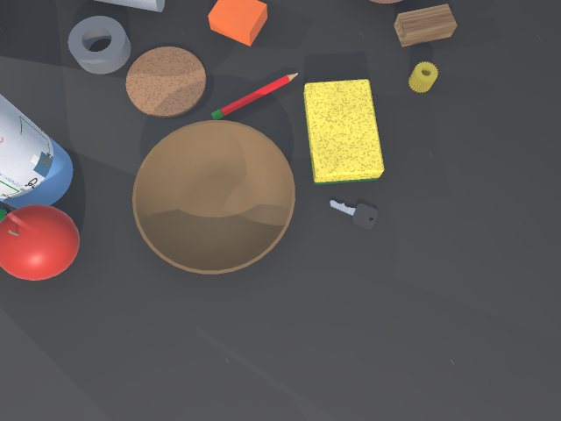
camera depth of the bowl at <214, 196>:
419 mm
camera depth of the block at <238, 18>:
458 mm
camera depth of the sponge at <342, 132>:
418 mm
